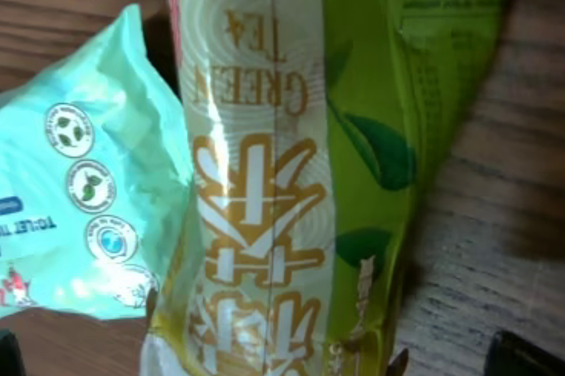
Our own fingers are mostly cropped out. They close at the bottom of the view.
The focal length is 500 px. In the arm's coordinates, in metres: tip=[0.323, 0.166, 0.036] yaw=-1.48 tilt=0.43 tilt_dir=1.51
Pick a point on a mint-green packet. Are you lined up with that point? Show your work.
Mint-green packet: pixel (59, 163)
Where the gripper would land: (249, 358)
Offset right in the picture ~ -0.065 m
Offset up in the picture ~ 0.022 m
Picture right, in the arm's axes = (cos(yaw), sin(yaw)) = (cos(-1.48), sin(-1.48)) = (0.091, -0.996)
Picture up, in the arm's axes = (-sin(yaw), cos(yaw)) = (0.996, 0.091)
Move = offset right * picture right + offset up * picture up = -0.065 * (0.091, -0.996) + 0.022 * (0.996, 0.091) = (0.016, 0.067) m
Goal = tip + move = (0.323, 0.166) + (0.016, 0.067) = (0.339, 0.233) m
Distance to move = sqrt(0.016**2 + 0.067**2) = 0.069 m
Lined up (within 0.02 m)? 0.069 >= 0.02, so no
